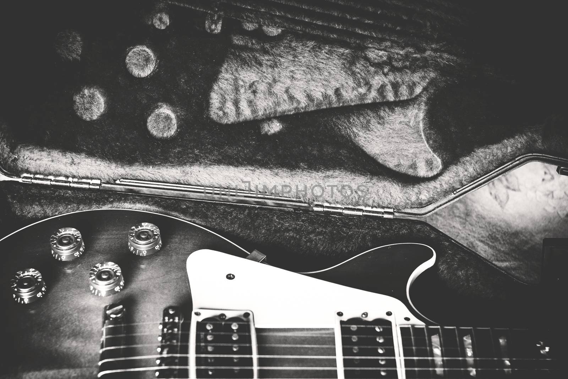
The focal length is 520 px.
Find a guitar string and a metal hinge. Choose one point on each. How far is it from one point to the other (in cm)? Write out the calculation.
Guitar string: at (313, 357), depth: about 38.5 cm
Metal hinge: at (354, 211), depth: about 46.2 cm
Gap in the image plane: about 11.2 cm
Depth gap = 46.2 - 38.5 = 7.7 cm
Straight-line distance = sqrt(gap in the image plane^2 + depth gap^2) = sqrt(11.2^2 + 7.7^2) = 13.6 cm
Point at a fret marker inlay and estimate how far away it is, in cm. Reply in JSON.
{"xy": [505, 354], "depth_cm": 39.9}
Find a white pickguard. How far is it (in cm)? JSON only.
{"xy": [283, 293], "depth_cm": 40.1}
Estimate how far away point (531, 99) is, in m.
0.455
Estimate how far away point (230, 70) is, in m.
0.444
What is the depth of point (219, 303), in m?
0.390
